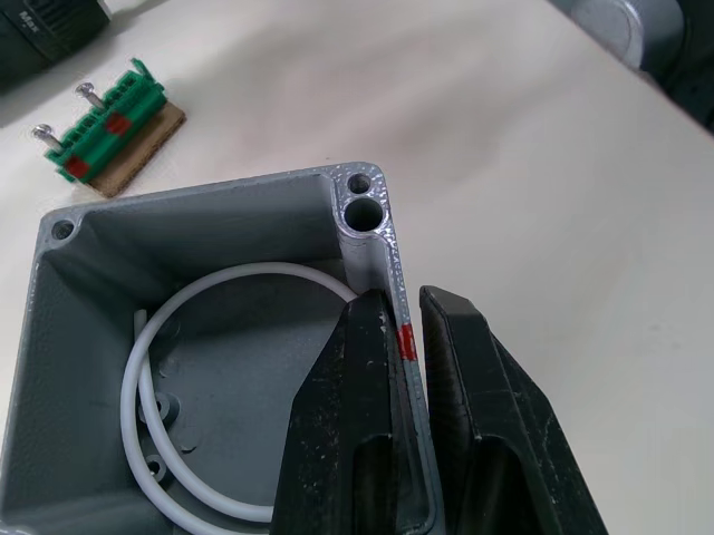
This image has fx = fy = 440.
estimated depth of point (x=402, y=309):
0.080 metres.
point (x=113, y=272) or point (x=440, y=502) nearer camera:
Point (x=440, y=502).
point (x=647, y=47) distance from lens:
0.261 metres.
point (x=195, y=242) observed depth:
0.102 metres.
lens-to-point (x=100, y=351) distance:
0.099 metres.
lens-to-point (x=282, y=319) distance:
0.114 metres.
